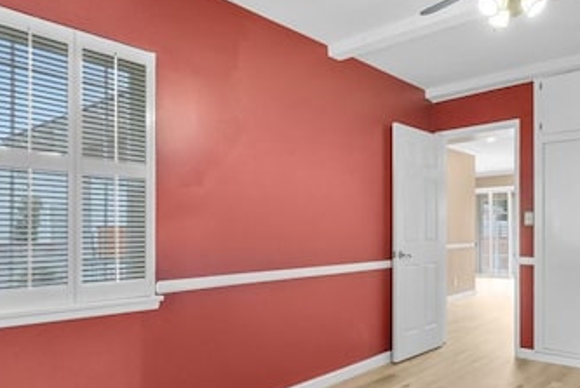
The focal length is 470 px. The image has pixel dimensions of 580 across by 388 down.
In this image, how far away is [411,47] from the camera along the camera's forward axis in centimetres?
356

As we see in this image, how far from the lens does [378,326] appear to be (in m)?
3.86

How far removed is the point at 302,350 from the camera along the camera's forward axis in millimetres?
3280

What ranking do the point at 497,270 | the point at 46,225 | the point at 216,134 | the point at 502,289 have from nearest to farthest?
the point at 46,225
the point at 216,134
the point at 502,289
the point at 497,270

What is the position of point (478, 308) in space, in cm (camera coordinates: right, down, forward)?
(267, 163, 618)

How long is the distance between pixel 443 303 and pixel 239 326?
2234 mm

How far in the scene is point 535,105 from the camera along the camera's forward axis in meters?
3.80

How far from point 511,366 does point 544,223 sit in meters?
1.25

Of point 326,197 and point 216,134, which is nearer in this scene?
point 216,134

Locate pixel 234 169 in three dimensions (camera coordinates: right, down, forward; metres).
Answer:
(-0.30, -0.13, 3.03)

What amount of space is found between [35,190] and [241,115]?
1190 millimetres

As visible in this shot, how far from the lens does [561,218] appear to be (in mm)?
3568

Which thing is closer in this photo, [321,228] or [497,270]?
[321,228]

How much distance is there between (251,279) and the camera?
3037mm

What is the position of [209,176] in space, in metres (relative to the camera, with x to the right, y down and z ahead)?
(-0.43, -0.09, 2.92)

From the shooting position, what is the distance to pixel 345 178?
147 inches

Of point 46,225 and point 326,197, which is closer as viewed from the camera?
point 46,225

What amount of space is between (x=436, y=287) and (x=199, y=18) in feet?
9.65

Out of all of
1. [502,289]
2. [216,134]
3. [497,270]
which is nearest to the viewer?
[216,134]

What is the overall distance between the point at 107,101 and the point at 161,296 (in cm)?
99

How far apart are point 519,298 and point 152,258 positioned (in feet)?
9.89

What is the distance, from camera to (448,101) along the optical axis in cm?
449

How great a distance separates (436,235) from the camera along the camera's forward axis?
169 inches
